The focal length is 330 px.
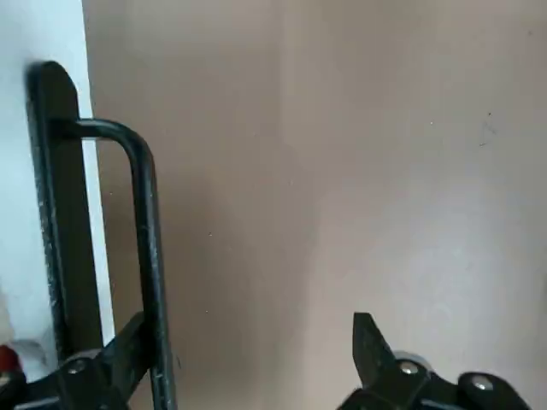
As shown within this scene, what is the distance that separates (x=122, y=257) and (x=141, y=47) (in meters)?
0.168

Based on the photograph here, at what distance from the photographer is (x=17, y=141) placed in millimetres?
110

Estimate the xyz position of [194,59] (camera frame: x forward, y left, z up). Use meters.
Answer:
(0.262, 0.064, 0.120)

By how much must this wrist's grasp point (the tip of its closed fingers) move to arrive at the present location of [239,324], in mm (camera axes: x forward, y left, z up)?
(131, 22, -49)

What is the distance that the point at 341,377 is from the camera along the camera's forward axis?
30.3 cm

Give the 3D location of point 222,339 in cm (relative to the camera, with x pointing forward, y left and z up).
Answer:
(28.7, 4.5, -11.3)

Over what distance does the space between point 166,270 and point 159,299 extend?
6.38 inches

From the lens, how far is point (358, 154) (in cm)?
28.5

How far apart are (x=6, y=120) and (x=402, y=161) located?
0.889 ft

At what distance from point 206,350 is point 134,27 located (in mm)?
270

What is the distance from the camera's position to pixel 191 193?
0.272 metres

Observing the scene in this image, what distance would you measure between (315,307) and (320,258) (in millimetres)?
44

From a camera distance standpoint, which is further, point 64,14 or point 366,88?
point 366,88

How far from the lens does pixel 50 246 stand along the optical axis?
0.120 m

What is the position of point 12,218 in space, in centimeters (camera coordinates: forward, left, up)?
(10.9, 8.7, -0.3)

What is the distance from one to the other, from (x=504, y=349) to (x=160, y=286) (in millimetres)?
349

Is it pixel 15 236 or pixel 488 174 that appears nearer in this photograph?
pixel 15 236

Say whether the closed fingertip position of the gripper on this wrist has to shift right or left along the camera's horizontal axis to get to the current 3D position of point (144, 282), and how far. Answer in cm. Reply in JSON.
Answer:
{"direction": "left", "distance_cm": 3.9}

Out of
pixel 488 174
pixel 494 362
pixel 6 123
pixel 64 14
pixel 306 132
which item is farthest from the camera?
pixel 494 362

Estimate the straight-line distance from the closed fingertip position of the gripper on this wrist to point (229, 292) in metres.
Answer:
0.133

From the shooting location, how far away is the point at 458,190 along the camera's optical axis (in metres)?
0.298

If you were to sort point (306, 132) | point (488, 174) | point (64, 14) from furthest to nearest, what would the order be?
point (488, 174) → point (306, 132) → point (64, 14)

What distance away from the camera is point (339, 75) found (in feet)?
0.907

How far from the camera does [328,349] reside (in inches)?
11.78

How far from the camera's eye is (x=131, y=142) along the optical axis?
11.7cm

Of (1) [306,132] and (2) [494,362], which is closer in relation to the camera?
(1) [306,132]

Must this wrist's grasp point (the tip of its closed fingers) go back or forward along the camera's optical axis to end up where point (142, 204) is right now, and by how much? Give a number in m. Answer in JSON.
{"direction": "back", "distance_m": 0.040}
